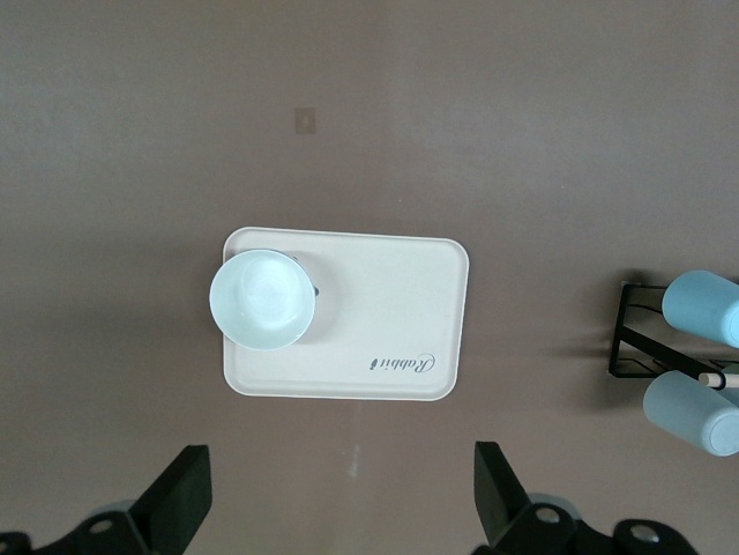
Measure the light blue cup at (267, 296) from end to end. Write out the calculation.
Actual size: about 11.9 cm
Edge pixels: (216, 323), (309, 276)
Apparent size = sqrt((309 - 216)^2 + (323 - 276)^2) = 104 px
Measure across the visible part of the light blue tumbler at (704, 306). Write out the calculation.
Actual size: about 7.0 cm
Edge pixels: (697, 334), (714, 274)
Apparent size = sqrt((714 - 697)^2 + (334 - 274)^2) = 62 px
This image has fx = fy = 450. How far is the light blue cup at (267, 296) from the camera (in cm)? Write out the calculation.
Depth = focal length * actual size / apparent size = 450 * 11.9 / 104 = 51.5 cm
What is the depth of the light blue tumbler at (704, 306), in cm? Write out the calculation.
Depth = focal length * actual size / apparent size = 450 * 7.0 / 62 = 50.8 cm
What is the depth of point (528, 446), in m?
0.644
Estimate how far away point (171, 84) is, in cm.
51.3
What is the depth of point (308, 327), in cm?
58.2
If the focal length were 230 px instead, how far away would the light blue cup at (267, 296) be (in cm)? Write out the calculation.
Depth = focal length * actual size / apparent size = 230 * 11.9 / 104 = 26.3 cm
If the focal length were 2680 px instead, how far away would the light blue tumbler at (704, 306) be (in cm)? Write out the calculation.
Depth = focal length * actual size / apparent size = 2680 * 7.0 / 62 = 302.6 cm
